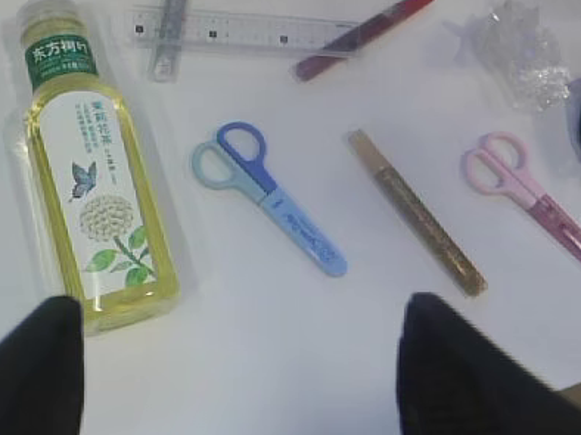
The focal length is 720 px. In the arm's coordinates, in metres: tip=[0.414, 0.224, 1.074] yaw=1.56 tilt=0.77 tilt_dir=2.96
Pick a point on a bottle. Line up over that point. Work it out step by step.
Bottle: pixel (115, 263)
Where the gripper would land: (142, 423)
Offset right in the image ≈ -0.021 m
Offset up in the image ≈ 0.075 m
Image right, in the arm's axes = (cos(yaw), sin(yaw)) = (cos(1.56), sin(1.56)) = (0.011, 1.000)
Image up, in the arm's axes = (-sin(yaw), cos(yaw)) = (-1.000, 0.011)
Move = offset right × image right + offset up × image up = -0.021 × (0.011, 1.000) + 0.075 × (-1.000, 0.011) = (-0.075, -0.020) m
Goal = tip + move = (0.414, 0.224) + (-0.075, -0.020) = (0.339, 0.204) m
Length of the move = √((-0.075)² + (-0.020)²) = 0.078 m
Lined up before moving (within 0.02 m)? 0.078 ≥ 0.02, so no
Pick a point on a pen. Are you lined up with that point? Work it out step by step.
Pen: pixel (421, 218)
Where the gripper would land: (142, 423)
Offset right in the image ≈ 0.172 m
Offset up in the image ≈ 0.125 m
Image right, in the arm's axes = (cos(yaw), sin(yaw)) = (cos(1.56), sin(1.56)) = (0.011, 1.000)
Image up, in the arm's axes = (-sin(yaw), cos(yaw)) = (-1.000, 0.011)
Move = offset right × image right + offset up × image up = 0.172 × (0.011, 1.000) + 0.125 × (-1.000, 0.011) = (-0.123, 0.173) m
Goal = tip + move = (0.414, 0.224) + (-0.123, 0.173) = (0.291, 0.397) m
Length of the move = √((-0.123)² + 0.173²) = 0.212 m
Lined up (within 0.02 m)? 0.212 ≥ 0.02, so no
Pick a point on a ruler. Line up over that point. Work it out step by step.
Ruler: pixel (220, 31)
Where the gripper would land: (142, 423)
Offset right in the image ≈ 0.040 m
Offset up in the image ≈ 0.257 m
Image right, in the arm's axes = (cos(yaw), sin(yaw)) = (cos(1.56), sin(1.56)) = (0.011, 1.000)
Image up, in the arm's axes = (-sin(yaw), cos(yaw)) = (-1.000, 0.011)
Move = offset right × image right + offset up × image up = 0.040 × (0.011, 1.000) + 0.257 × (-1.000, 0.011) = (-0.257, 0.043) m
Goal = tip + move = (0.414, 0.224) + (-0.257, 0.043) = (0.157, 0.267) m
Length of the move = √((-0.257)² + 0.043²) = 0.261 m
Lined up before moving (within 0.02 m)? 0.261 ≥ 0.02, so no
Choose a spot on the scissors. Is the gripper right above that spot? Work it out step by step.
Scissors: pixel (515, 185)
Where the gripper would land: (142, 423)
Offset right in the image ≈ 0.243 m
Offset up in the image ≈ 0.155 m
Image right, in the arm's axes = (cos(yaw), sin(yaw)) = (cos(1.56), sin(1.56)) = (0.011, 1.000)
Image up, in the arm's axes = (-sin(yaw), cos(yaw)) = (-1.000, 0.011)
Move = offset right × image right + offset up × image up = 0.243 × (0.011, 1.000) + 0.155 × (-1.000, 0.011) = (-0.152, 0.245) m
Goal = tip + move = (0.414, 0.224) + (-0.152, 0.245) = (0.262, 0.469) m
Length of the move = √((-0.152)² + 0.245²) = 0.288 m
Lined up (within 0.02 m)? 0.288 ≥ 0.02, so no
